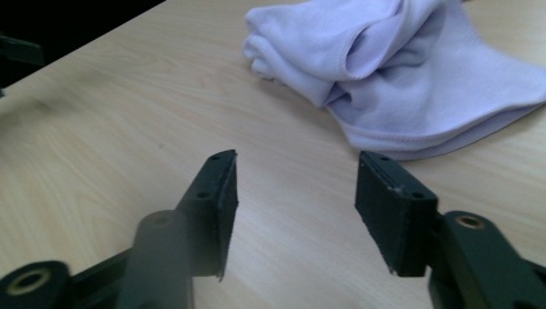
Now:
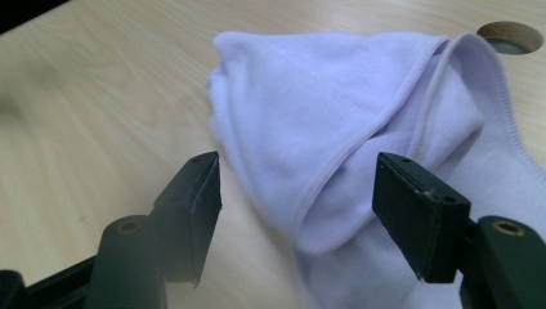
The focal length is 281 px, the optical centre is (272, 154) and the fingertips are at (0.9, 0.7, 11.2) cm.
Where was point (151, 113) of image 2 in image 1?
[198, 81]
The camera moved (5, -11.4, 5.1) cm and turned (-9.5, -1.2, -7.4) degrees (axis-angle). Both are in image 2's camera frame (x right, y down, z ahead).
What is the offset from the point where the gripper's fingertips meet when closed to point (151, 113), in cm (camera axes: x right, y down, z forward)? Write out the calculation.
In image 1: (198, 81)
Lens distortion: small
Without the rotation = (198, 81) rotated by (9.5, 1.2, 7.4) degrees = (214, 20)
Shift in y = 20 - 113 = -93 px
Pixels from centre = 20 - 154 = -134 px
Depth = (focal length × move down - pixels from centre × move ahead) / shift = (281 × (-11.4) - (-134) × 5.1) / (-93) = (-3203.4 - (-683.4)) / (-93) = -2520 / (-93) = 27.1 cm
Right of the camera = (x - centre x) × depth / focal length = (151 - 272) × 27.1 / 281 = -11.7 cm
Down from the camera = (y - centre y) × depth / focal length = (113 - 154) × 27.1 / 281 = -4.0 cm
Offset = (right, down, depth) - fingertips = (-11.7, -4.0, 27.1) - (0.9, 0.7, 11.2) = (-12.6, -4.7, 15.9) cm
Is that point where the fingertips would close? no
